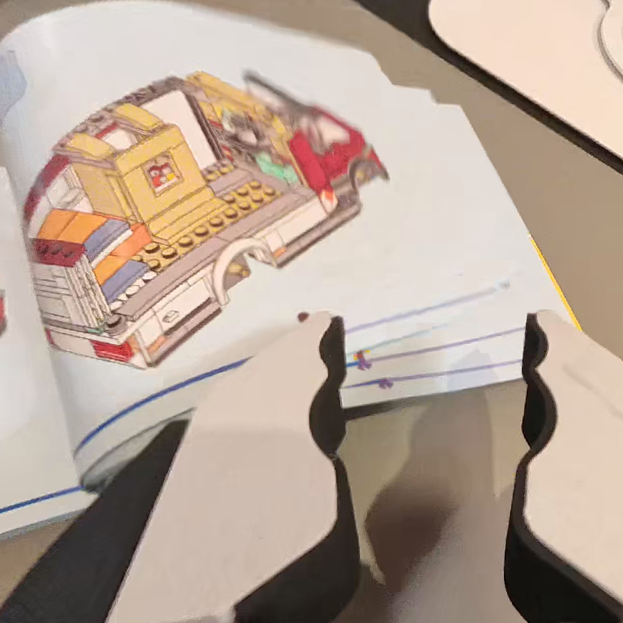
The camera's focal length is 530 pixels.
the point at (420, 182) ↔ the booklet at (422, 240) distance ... 2.9 centimetres
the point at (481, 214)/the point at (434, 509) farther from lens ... The point at (481, 214)
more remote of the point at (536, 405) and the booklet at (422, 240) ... The booklet at (422, 240)
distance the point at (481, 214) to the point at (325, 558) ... 16.5 centimetres
